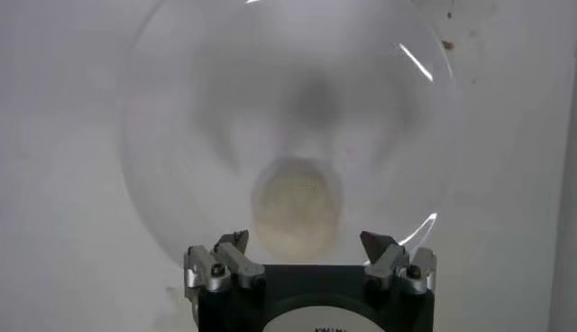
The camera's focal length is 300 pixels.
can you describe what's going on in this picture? a gripper is pointed at a big clear round dish sitting on a pale surface. there's a cream-coloured round thing near the open jaws, and a soft shadow falls across the dish. a few small brown specks are on the surface too.
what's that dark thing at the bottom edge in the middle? it's a robot gripper with two metal-and-black jaws.
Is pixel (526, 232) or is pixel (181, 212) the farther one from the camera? pixel (526, 232)
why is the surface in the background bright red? it isn't red, it's whitish grey
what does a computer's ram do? holds data temporarily while it's in use
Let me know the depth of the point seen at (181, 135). 275mm
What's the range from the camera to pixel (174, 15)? 255mm
